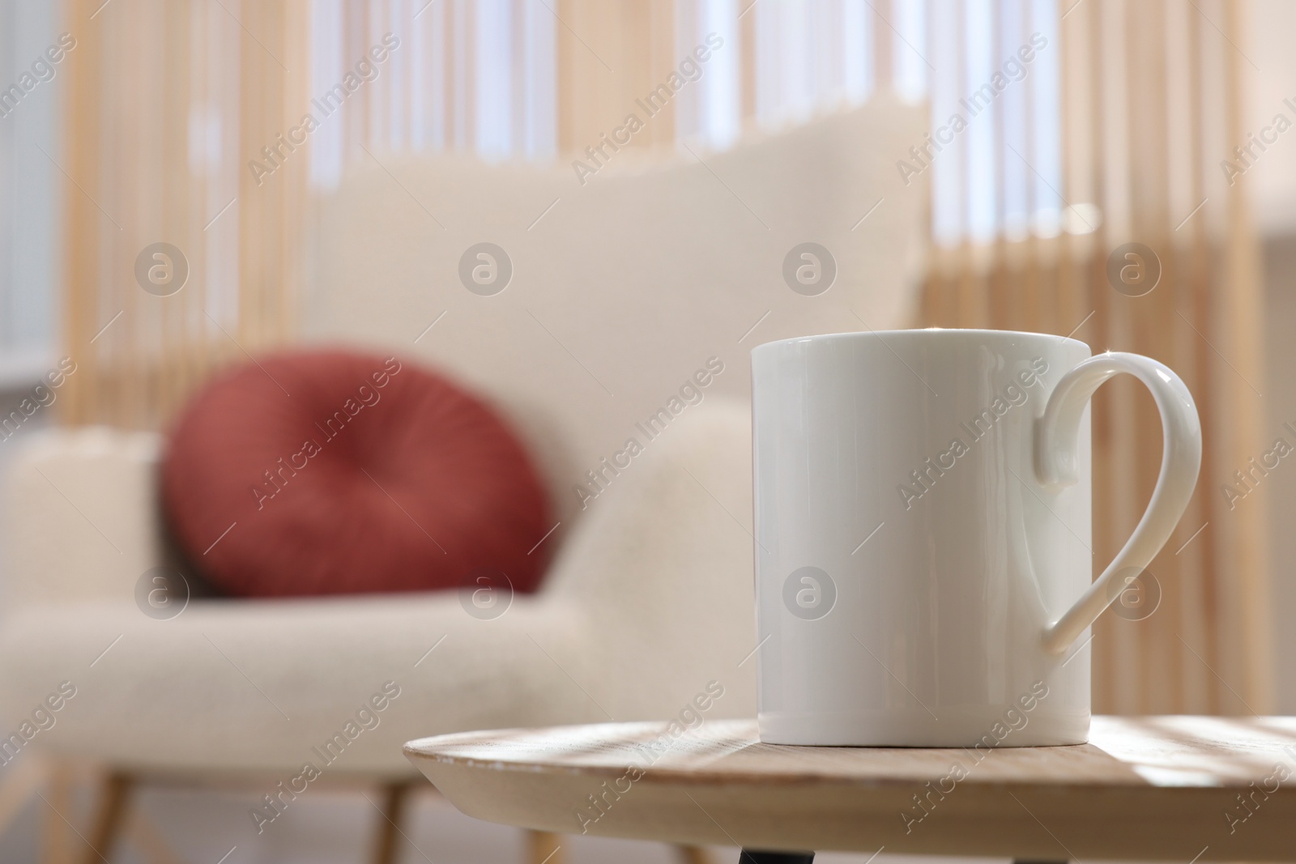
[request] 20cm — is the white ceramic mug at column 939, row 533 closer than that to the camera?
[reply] Nope.
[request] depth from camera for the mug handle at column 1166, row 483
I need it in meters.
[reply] 0.437m.
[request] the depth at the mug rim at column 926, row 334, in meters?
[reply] 0.457m.
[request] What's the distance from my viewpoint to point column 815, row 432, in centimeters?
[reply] 46.6cm.
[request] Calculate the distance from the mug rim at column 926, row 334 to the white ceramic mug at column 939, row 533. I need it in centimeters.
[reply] 4.8cm.
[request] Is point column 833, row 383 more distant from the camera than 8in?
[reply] Yep.
